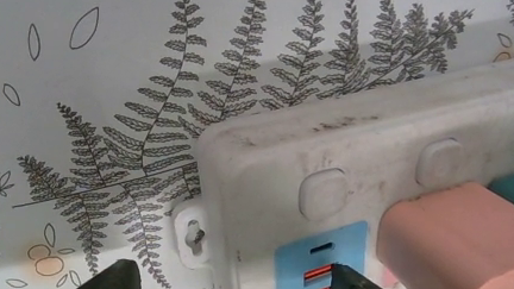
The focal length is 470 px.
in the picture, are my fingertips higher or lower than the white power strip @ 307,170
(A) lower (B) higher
(A)
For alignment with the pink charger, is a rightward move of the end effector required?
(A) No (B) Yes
(B)
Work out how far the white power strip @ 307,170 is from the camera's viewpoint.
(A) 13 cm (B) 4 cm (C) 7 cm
(A)
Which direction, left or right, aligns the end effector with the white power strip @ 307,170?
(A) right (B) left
(A)
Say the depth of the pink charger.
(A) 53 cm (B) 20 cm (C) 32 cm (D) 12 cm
(D)
